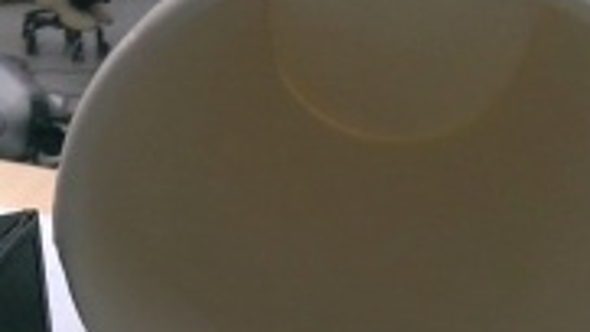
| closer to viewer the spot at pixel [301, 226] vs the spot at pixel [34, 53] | the spot at pixel [301, 226] |
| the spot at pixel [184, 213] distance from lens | 102 mm |
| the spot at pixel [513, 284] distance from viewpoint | 103 mm |
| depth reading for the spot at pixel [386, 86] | 116 mm |
